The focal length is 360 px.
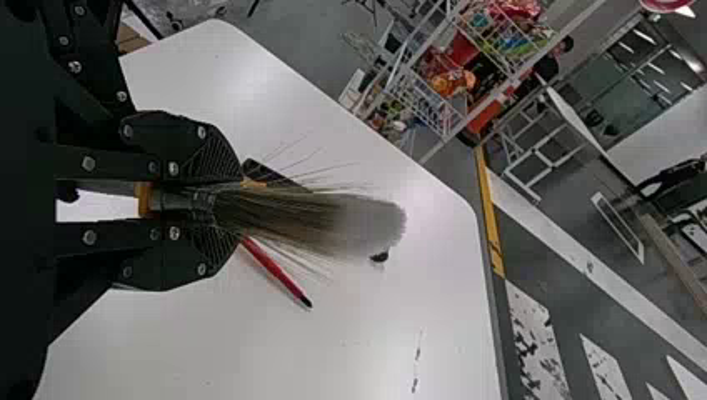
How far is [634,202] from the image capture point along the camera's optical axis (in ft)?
21.05

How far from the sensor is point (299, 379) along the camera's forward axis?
31.1cm

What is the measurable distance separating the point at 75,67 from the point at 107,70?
0.01 metres

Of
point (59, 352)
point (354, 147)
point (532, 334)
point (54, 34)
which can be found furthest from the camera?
point (532, 334)

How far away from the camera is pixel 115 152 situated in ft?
0.39

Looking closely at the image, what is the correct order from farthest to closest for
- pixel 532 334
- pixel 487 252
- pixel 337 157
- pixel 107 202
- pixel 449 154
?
pixel 449 154
pixel 487 252
pixel 532 334
pixel 337 157
pixel 107 202

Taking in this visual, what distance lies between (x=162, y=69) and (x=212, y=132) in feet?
1.16

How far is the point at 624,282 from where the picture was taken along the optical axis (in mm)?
3625

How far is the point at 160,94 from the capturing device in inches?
16.40

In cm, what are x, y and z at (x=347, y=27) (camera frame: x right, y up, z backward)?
(-10.6, 157.7, -332.6)

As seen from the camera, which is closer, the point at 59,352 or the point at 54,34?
the point at 54,34

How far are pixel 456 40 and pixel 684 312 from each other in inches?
197.67

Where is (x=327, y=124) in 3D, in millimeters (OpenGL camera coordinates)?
(-52, 122, -597)

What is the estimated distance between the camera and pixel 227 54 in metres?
0.55

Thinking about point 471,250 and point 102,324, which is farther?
point 471,250

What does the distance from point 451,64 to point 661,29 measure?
601.1 cm

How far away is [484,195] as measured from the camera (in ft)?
9.17

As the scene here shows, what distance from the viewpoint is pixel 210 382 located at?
0.884ft

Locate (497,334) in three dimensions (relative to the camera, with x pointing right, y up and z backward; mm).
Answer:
(690, -678, -1797)

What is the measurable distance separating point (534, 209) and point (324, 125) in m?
3.22

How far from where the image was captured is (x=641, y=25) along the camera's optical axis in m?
5.37

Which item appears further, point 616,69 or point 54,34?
point 616,69

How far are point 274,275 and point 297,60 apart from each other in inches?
89.06
